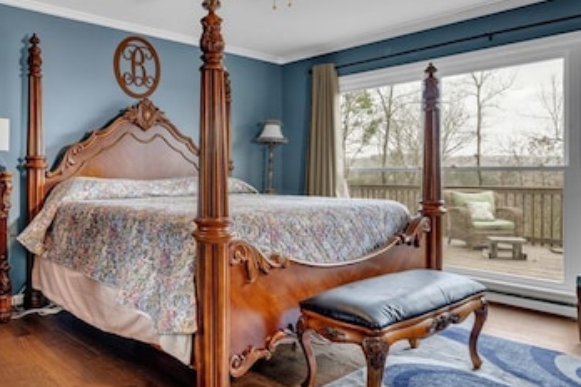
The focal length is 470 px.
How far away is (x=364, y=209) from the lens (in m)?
3.03

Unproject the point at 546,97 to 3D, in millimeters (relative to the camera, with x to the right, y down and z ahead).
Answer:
(2103, -824, 4343)

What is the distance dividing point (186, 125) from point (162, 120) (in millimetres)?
344

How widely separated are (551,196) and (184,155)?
3.31m

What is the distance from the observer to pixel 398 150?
5177 mm

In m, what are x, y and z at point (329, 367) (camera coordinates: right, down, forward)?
(0.19, 0.97, 2.77)

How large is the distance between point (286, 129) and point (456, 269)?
8.06ft

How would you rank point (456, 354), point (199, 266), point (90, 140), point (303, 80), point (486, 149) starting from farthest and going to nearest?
point (303, 80)
point (486, 149)
point (90, 140)
point (456, 354)
point (199, 266)

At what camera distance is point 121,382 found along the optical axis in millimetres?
2398

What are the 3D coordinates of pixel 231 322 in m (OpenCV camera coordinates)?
(-0.28, 0.57, 2.12)

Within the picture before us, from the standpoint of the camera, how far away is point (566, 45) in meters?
4.01

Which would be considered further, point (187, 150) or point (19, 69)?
point (187, 150)

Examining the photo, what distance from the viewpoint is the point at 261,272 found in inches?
89.2

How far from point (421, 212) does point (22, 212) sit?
3.04 m

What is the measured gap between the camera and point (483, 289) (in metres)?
2.77

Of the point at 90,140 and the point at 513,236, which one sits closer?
the point at 90,140

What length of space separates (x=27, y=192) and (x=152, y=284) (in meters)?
2.01

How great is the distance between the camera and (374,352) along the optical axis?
2065mm

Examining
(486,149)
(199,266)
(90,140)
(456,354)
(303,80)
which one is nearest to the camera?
(199,266)

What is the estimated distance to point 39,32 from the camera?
3630mm

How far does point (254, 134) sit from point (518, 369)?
3.68 metres

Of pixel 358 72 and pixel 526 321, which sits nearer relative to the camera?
pixel 526 321

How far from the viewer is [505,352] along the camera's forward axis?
314cm
